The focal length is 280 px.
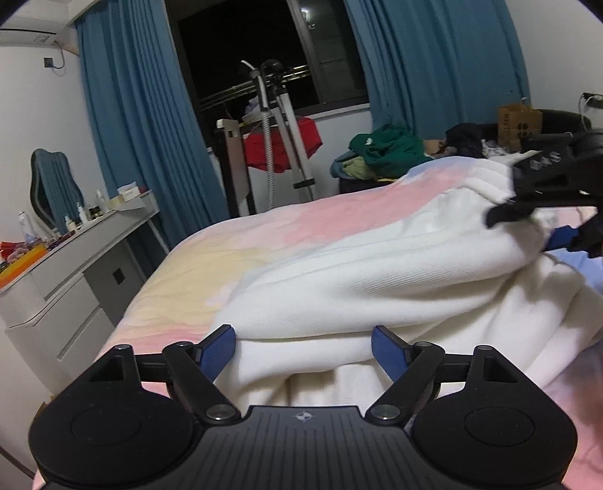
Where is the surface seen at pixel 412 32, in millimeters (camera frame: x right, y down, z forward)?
(719, -1514, 1296)

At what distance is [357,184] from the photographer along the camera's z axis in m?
1.474

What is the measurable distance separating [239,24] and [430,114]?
1.527m

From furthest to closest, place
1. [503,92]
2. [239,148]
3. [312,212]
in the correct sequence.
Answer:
[503,92]
[239,148]
[312,212]

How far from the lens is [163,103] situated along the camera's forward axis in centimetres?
149.5

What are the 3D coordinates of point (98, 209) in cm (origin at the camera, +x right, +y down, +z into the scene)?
(-128.5, -32.8, 140.0)

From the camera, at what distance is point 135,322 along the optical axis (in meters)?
0.389

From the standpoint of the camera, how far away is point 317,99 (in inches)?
69.90

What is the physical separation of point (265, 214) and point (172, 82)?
157.1cm

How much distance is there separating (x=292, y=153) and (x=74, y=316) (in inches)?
50.70

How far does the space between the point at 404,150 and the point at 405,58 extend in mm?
738

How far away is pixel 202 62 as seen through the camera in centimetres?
163.1

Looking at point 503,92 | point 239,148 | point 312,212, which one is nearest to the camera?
point 312,212

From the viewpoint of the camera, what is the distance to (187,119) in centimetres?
156.5

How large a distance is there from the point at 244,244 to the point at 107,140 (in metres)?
1.895

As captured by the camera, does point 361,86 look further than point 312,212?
Yes

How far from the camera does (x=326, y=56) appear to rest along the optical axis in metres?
1.577

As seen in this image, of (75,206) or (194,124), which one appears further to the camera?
(194,124)

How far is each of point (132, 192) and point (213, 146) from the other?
0.630 m

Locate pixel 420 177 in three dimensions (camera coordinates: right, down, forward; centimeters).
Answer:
(27.8, -20.0, 61.5)

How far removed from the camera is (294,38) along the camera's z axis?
1537 mm

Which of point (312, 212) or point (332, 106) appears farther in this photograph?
point (332, 106)

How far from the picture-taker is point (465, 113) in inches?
59.98
